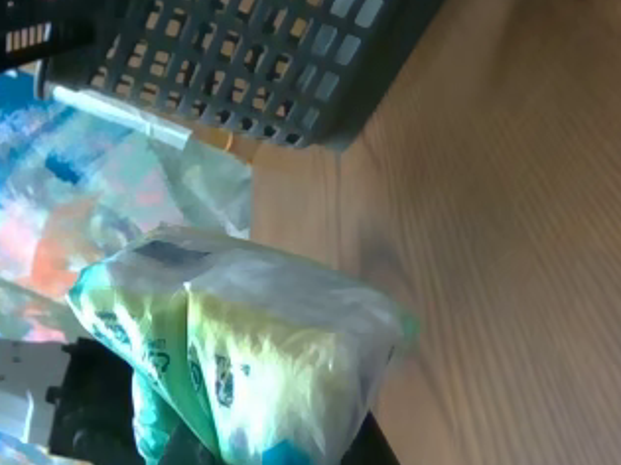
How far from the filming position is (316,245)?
588 millimetres

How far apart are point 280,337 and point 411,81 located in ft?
1.557

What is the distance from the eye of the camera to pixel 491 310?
0.327 metres

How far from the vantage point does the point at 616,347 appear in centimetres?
25.1

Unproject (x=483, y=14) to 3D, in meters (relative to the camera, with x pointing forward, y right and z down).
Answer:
(0.448, 0.119, -0.151)

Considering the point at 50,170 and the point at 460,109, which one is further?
the point at 50,170

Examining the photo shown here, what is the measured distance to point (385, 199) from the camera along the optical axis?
48.7cm

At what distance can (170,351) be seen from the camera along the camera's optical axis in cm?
8.5

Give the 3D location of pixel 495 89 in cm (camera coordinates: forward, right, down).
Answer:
(39.9, 11.2, -8.8)

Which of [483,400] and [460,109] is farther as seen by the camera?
[460,109]

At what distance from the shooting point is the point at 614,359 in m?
0.249

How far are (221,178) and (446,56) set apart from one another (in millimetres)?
609

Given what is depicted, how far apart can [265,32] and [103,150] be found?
1.861 feet

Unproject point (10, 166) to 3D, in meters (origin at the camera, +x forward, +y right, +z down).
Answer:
(1.001, -0.488, -0.107)

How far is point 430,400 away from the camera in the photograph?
0.345m

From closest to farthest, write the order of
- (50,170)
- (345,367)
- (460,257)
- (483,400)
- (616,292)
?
(345,367), (616,292), (483,400), (460,257), (50,170)

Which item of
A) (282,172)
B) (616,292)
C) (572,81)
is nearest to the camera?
(616,292)

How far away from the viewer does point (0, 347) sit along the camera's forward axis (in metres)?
0.466

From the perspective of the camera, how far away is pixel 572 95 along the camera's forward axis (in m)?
0.329

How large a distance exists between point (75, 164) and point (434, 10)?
26.93 inches

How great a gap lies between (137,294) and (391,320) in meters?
0.036

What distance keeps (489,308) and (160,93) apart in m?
0.338

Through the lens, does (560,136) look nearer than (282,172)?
Yes
